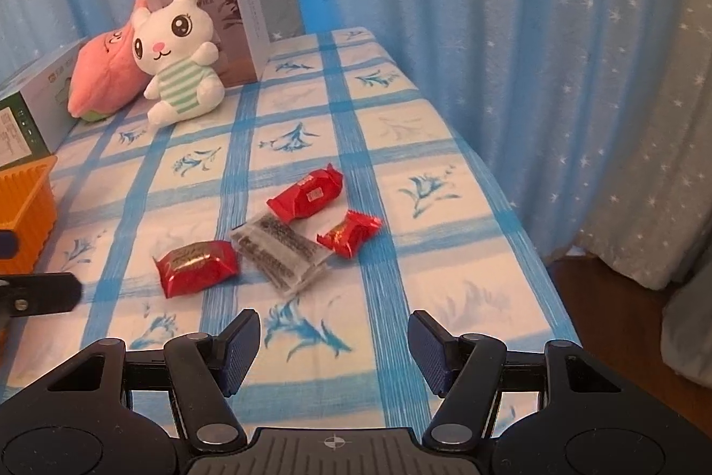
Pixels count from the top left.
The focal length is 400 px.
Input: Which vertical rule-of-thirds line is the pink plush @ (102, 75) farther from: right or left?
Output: right
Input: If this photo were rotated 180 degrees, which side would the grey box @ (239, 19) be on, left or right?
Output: right
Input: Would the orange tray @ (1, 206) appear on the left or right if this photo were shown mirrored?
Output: right
